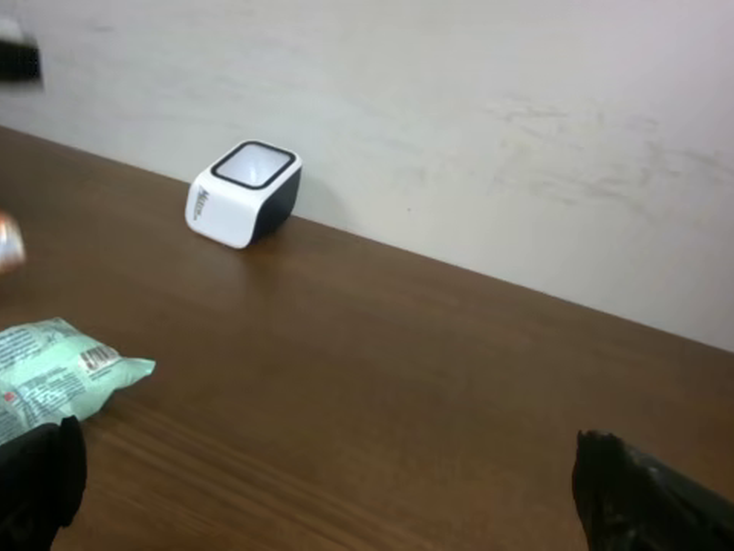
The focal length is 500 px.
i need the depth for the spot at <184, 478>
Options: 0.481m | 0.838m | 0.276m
0.276m
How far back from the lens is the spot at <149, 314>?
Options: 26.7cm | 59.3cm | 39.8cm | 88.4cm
39.8cm
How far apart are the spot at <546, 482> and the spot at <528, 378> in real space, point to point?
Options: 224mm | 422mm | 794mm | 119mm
119mm
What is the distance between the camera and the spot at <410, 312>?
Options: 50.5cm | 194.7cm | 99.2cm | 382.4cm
50.5cm
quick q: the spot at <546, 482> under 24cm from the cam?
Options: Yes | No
No
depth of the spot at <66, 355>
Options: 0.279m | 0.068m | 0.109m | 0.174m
0.279m
